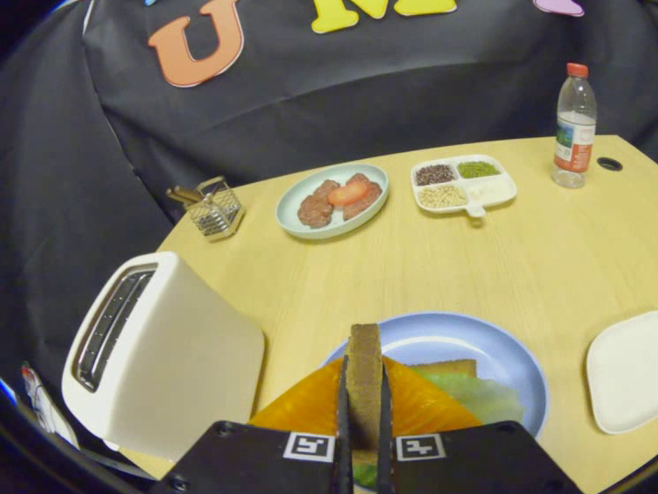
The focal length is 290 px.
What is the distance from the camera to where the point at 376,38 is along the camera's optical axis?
0.49 m

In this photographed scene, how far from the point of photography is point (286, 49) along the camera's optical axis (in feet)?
1.75

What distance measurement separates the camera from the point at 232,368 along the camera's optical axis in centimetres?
24.7

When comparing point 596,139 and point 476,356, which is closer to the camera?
point 476,356

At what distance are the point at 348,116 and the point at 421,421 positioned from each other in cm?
72.3

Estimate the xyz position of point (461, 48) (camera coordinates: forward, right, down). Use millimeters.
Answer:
(456, 289, -547)

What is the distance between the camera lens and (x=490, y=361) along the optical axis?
0.21 meters

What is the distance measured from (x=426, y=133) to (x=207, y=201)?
0.55m

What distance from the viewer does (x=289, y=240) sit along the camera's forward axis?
469mm

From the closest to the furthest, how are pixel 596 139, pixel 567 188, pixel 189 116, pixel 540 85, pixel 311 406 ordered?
pixel 311 406, pixel 567 188, pixel 596 139, pixel 540 85, pixel 189 116

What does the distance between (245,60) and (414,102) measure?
0.46 m

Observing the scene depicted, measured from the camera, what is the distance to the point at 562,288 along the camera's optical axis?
9.25 inches

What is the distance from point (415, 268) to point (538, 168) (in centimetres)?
33.8

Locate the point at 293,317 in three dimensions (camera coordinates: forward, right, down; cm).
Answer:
(33.9, -4.5, 9.9)

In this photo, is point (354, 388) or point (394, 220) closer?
point (354, 388)

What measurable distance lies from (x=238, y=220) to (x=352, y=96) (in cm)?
43.3

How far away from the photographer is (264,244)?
0.48 meters

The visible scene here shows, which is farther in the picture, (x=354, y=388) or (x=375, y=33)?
(x=375, y=33)

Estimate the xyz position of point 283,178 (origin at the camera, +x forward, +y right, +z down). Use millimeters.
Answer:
(684, -115, -191)

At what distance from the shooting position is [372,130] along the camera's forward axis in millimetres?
664

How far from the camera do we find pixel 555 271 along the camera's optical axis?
254 millimetres

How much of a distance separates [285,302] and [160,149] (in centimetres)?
76.2

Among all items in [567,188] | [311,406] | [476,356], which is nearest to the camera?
[311,406]
